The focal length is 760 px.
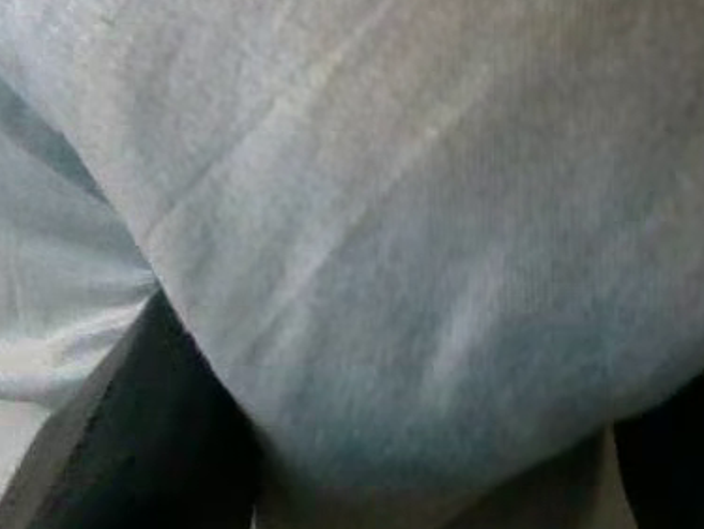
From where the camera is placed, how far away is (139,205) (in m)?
0.066

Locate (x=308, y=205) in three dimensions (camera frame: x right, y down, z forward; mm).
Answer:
(-3, -4, 58)

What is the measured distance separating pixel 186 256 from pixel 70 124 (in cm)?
1.6

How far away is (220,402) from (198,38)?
3.1 cm

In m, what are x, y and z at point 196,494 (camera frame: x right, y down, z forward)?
(-0.013, 0.019, 0.065)

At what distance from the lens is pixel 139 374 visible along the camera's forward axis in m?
0.064

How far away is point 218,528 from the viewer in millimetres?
70

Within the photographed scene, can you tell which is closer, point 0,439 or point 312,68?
point 312,68

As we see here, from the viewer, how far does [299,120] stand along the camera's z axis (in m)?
0.057

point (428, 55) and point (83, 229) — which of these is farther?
point (83, 229)

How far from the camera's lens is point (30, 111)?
83 mm

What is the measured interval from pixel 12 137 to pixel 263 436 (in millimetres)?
49

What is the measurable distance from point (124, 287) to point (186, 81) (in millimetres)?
46

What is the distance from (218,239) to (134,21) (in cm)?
1.9

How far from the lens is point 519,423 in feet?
0.200

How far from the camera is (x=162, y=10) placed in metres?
0.060

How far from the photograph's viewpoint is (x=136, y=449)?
0.201ft

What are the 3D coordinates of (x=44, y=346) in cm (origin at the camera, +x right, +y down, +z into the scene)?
(-4.4, 1.2, 11.3)

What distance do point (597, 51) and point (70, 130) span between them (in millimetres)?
45

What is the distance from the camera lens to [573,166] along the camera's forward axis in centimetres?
5.3

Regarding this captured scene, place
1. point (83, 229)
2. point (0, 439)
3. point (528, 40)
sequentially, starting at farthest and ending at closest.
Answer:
point (0, 439)
point (83, 229)
point (528, 40)

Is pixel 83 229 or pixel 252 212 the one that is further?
pixel 83 229

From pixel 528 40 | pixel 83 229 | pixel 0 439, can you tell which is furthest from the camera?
pixel 0 439
